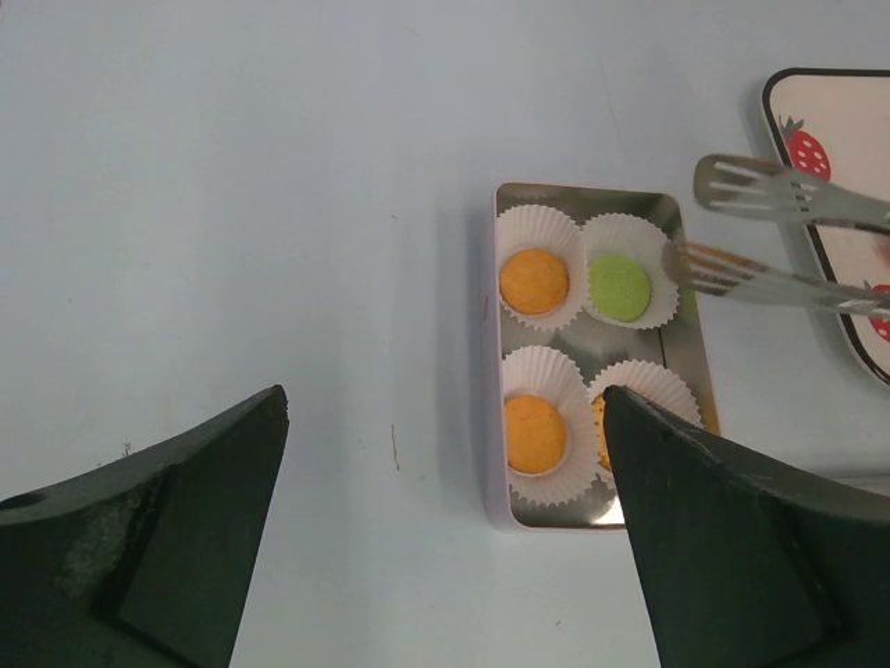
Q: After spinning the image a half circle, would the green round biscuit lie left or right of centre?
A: left
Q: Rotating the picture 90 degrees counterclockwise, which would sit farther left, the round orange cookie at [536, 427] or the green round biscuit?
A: the green round biscuit
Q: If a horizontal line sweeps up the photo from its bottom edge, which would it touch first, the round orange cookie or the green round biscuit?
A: the round orange cookie
